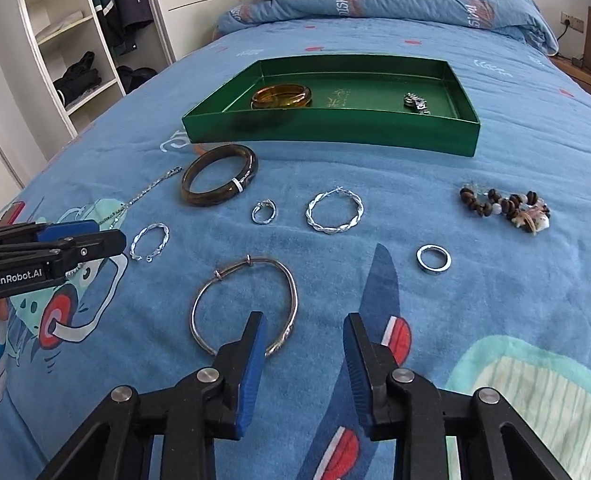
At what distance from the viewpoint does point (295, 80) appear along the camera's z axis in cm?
39.5

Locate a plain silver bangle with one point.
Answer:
[246, 305]

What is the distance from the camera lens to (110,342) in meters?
0.17

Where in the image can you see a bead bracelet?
[506, 207]

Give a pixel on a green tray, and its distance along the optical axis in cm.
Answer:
(331, 130), 25.0 cm

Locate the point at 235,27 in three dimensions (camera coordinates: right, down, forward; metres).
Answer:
(-0.300, -1.024, 1.105)

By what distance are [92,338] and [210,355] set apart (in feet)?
0.37

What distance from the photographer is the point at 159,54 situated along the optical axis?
1.23 metres

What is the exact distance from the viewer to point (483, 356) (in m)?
0.12

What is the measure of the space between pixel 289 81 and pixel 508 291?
40.0cm

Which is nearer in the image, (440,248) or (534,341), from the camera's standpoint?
(534,341)

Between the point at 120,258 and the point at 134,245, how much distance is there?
0.71 inches

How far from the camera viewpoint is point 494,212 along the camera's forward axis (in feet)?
0.55

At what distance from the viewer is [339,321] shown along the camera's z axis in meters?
0.15

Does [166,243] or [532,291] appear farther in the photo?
[166,243]

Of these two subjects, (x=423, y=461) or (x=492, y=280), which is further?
(x=492, y=280)

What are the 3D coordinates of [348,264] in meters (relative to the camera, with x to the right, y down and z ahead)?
(0.031, 0.015, 0.170)

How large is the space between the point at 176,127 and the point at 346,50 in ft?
1.28

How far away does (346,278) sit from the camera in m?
0.16

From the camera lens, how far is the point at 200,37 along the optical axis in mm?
1328
